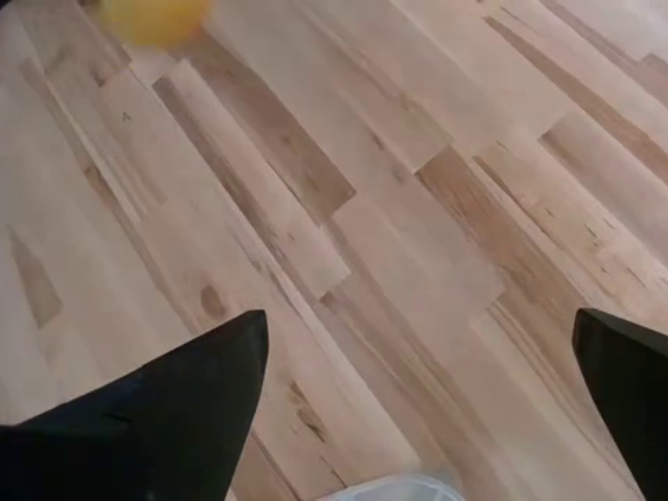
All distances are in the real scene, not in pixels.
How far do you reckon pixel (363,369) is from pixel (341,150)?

181mm.

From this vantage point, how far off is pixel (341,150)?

388mm.

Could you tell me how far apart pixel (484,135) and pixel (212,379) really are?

327mm.

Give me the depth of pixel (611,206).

312mm.

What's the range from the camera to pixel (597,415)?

287mm.

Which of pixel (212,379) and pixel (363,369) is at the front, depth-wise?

Pixel (212,379).

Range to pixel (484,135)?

352mm.

